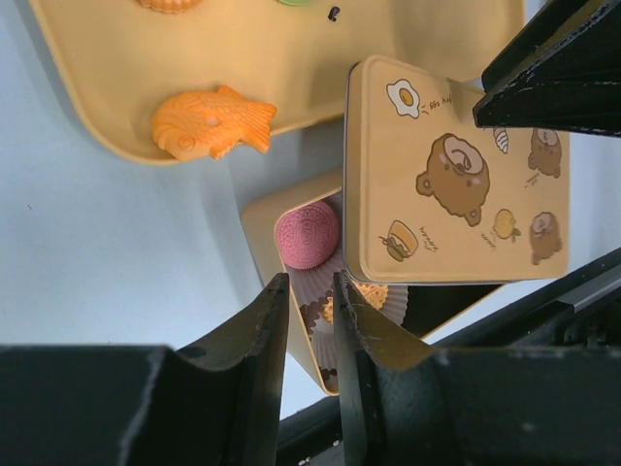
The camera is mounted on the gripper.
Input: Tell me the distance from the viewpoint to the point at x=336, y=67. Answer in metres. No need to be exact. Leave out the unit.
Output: 0.23
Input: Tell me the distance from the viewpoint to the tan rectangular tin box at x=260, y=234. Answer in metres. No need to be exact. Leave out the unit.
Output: 0.20
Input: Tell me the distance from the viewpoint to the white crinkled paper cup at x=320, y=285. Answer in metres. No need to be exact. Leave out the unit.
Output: 0.23
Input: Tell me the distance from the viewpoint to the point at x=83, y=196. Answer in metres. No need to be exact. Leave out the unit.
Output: 0.18
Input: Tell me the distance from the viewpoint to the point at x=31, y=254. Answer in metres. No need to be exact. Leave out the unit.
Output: 0.18
